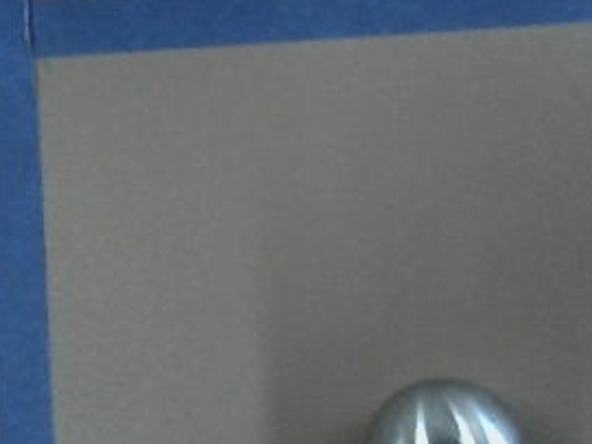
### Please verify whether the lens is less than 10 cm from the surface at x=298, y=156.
no

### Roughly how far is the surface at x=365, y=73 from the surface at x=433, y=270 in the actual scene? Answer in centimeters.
About 3.3 cm.

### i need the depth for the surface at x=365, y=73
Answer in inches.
Around 6.4 in.

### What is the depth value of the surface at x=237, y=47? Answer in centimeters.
16.5 cm or so.

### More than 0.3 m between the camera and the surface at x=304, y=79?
no

